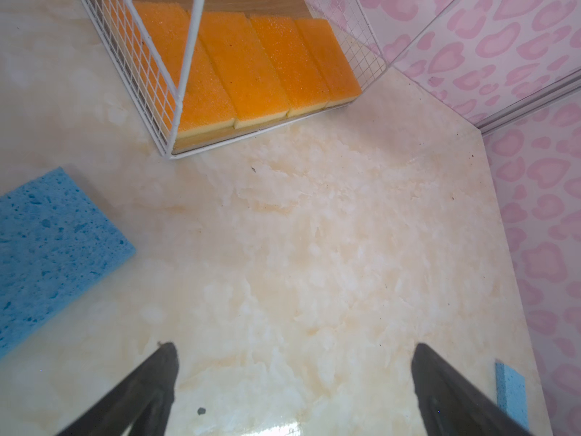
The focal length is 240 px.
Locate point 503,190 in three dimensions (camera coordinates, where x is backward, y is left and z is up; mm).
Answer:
(-671, -594, 72)

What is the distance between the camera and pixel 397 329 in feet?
1.093

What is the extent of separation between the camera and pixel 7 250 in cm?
15.6

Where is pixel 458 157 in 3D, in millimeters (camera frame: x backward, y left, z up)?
(-578, -404, 135)

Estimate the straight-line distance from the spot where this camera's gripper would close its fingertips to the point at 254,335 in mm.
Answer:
155

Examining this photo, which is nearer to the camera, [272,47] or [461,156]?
[272,47]

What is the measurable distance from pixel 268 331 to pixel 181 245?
115 millimetres

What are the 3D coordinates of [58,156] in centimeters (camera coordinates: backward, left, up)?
(-19.2, 18.0, 4.5)

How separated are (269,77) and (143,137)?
14.7cm

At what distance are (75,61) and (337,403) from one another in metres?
0.396

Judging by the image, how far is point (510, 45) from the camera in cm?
50.6

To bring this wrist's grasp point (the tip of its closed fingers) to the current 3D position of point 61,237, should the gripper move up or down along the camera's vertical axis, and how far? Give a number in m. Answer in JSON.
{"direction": "up", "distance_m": 0.038}

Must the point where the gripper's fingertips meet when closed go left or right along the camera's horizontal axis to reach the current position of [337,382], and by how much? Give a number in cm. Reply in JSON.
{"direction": "right", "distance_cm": 5.1}

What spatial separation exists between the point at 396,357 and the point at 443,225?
0.870 feet

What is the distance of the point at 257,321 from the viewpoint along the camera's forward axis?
0.240 meters

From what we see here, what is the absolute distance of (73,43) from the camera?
0.707 ft

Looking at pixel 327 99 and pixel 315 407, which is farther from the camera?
pixel 327 99

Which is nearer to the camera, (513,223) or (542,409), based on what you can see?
(542,409)

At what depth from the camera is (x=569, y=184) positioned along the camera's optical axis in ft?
1.858

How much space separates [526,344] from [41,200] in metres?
0.820

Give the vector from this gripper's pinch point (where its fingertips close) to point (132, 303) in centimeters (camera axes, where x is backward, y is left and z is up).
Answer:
(-9.9, 12.4, -1.2)

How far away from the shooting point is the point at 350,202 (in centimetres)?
34.6

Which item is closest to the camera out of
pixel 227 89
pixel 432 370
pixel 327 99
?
pixel 432 370

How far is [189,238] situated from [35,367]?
0.122m

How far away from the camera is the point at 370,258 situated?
34.1 cm

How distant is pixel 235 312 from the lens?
0.759ft

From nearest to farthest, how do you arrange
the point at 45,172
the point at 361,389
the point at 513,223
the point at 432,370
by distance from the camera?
the point at 432,370 < the point at 45,172 < the point at 361,389 < the point at 513,223
